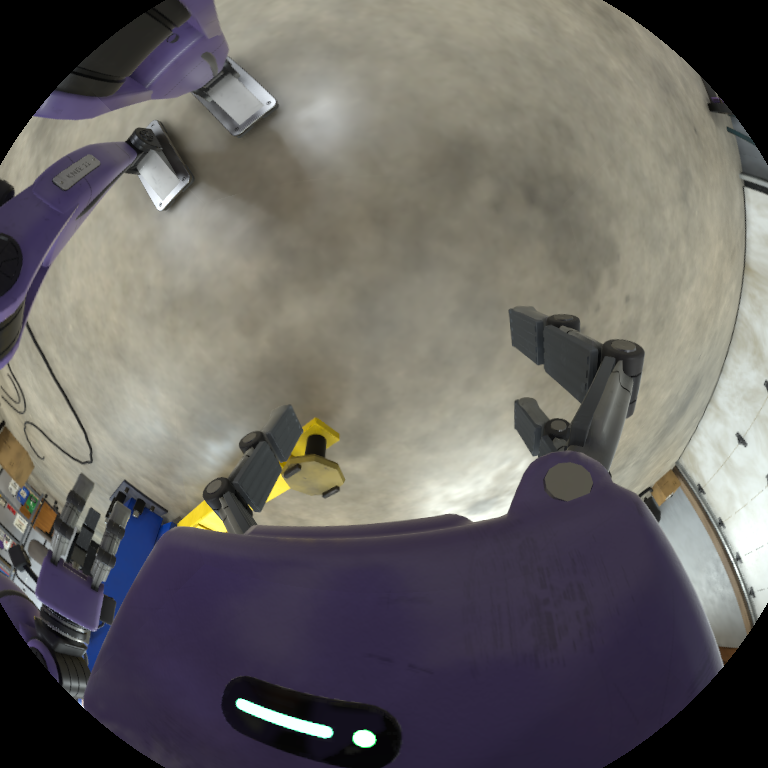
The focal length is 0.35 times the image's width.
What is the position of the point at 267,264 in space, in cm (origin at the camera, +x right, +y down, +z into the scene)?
(-22.1, -22.7, 43.8)

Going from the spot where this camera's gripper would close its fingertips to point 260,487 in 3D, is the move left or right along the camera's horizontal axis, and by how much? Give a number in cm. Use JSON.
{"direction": "left", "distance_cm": 6.6}

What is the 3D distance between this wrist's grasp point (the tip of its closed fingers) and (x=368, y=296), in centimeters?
39.8

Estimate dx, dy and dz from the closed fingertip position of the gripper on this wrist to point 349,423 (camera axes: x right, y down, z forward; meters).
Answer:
(-0.100, 0.096, 0.539)

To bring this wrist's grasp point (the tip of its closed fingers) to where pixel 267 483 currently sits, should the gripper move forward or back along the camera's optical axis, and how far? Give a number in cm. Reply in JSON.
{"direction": "back", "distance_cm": 3.4}

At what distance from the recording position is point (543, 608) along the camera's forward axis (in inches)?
0.62

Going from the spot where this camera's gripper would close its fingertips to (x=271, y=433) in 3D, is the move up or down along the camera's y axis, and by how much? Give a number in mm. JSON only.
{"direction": "down", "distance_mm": 18}

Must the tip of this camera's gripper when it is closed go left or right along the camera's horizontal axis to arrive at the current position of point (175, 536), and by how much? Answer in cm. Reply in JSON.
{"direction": "left", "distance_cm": 4.9}

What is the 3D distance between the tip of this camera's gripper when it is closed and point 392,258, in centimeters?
39.6

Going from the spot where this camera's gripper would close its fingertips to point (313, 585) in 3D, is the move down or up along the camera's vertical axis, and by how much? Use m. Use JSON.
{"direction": "down", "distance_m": 0.017}

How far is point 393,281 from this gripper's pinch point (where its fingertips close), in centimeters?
39.7

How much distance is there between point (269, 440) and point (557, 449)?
5.52 inches

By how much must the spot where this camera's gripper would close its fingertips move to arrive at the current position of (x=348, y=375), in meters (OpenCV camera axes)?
(-0.090, -0.027, 0.454)

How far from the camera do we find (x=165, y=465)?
0.746 m

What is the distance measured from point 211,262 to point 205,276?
0.033m

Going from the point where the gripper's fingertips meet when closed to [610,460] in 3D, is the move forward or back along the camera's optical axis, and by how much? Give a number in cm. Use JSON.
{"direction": "back", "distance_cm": 11.1}

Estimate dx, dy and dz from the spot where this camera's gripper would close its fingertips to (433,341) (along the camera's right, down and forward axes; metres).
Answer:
(0.099, -0.100, 0.424)

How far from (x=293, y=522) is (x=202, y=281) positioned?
38.98 inches

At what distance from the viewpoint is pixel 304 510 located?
0.939 metres

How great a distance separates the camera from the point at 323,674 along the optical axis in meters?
0.014
